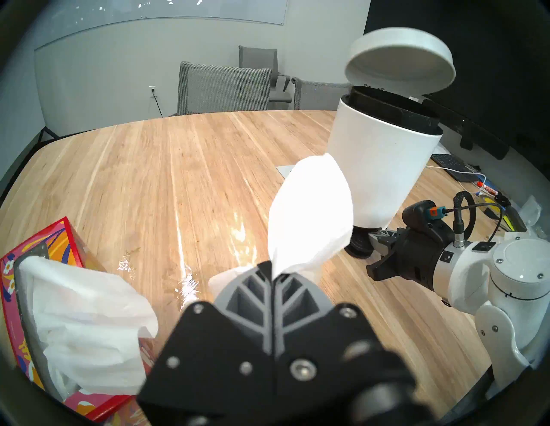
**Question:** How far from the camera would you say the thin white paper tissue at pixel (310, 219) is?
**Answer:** 0.122 metres

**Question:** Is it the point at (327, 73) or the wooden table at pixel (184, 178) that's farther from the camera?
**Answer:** the point at (327, 73)

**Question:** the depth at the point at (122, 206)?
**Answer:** 0.399 metres

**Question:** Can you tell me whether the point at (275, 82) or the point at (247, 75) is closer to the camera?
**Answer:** the point at (247, 75)

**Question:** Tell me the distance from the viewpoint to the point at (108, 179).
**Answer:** 0.459 metres

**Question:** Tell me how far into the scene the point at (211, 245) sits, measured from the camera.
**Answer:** 0.362 metres

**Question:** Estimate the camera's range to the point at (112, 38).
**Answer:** 1.541 metres

